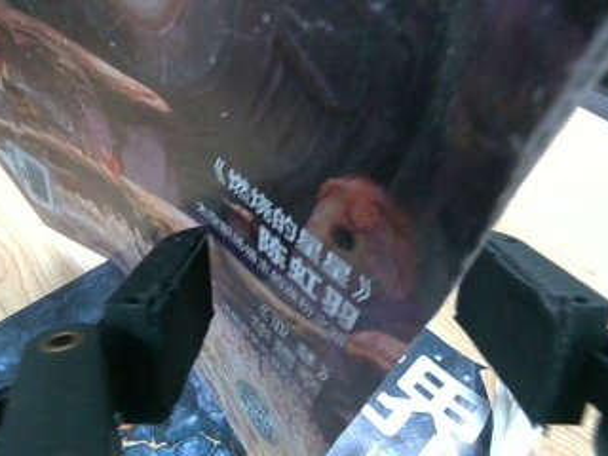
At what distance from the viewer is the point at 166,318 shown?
6.7 centimetres

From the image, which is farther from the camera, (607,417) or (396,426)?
(396,426)

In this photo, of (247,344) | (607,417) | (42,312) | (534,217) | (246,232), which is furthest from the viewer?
(534,217)

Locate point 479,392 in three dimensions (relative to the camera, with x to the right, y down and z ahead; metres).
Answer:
(0.074, 0.070, 0.174)

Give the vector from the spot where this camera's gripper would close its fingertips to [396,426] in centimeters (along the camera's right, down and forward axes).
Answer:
(2.9, 7.2, 5.5)

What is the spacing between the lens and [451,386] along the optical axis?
17.7cm

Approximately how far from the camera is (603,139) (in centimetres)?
35.5

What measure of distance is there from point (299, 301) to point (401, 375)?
4.73 inches

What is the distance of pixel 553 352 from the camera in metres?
0.067

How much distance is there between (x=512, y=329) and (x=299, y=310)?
40 millimetres

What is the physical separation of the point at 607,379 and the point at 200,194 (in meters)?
0.080

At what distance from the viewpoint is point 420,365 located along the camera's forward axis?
184 millimetres

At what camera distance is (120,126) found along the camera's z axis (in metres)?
0.096

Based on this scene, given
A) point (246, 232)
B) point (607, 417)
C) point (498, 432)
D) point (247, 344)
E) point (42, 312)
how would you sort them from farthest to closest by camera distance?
point (42, 312)
point (498, 432)
point (247, 344)
point (246, 232)
point (607, 417)

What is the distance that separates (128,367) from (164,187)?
0.046 meters

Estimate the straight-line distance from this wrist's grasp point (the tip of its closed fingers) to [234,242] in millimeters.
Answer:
34

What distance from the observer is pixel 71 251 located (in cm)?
23.7

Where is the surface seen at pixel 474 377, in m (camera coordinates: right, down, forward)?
(0.074, 0.065, 0.179)

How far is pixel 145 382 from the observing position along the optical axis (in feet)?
0.214

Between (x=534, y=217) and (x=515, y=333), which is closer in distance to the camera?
(x=515, y=333)

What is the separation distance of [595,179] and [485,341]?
30.6 centimetres

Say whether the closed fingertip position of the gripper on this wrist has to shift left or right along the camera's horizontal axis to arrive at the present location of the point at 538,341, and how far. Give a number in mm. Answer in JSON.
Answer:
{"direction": "right", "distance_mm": 32}

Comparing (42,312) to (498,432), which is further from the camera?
(42,312)

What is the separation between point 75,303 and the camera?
0.623 feet

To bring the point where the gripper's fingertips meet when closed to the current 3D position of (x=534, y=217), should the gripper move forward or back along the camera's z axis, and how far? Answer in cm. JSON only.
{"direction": "forward", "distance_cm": 17.5}

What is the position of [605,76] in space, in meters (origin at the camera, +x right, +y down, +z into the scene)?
(1.191, -0.597, 1.629)

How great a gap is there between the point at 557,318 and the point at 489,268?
19mm
